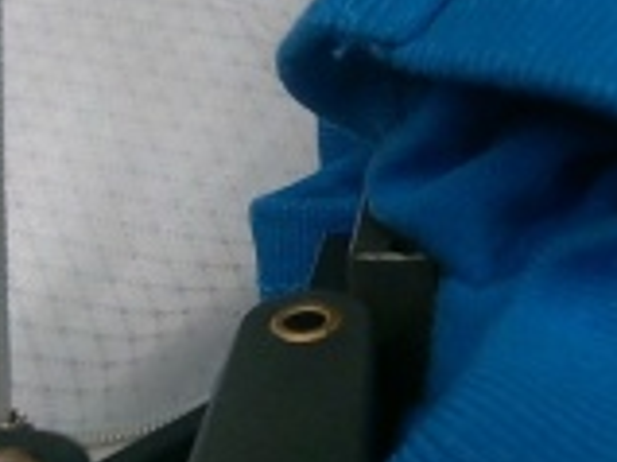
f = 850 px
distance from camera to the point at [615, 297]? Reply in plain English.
The distance between the lens and the point at [615, 297] is 6.9 cm.
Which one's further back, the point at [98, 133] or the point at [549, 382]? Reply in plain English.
Of the two, the point at [98, 133] and the point at [549, 382], the farther is the point at [98, 133].
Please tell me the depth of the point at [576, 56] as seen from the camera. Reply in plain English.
The z-distance from the camera to the point at [576, 56] is 6.5 cm.
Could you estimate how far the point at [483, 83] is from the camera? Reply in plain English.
The point at [483, 83] is at a depth of 7.1 cm.
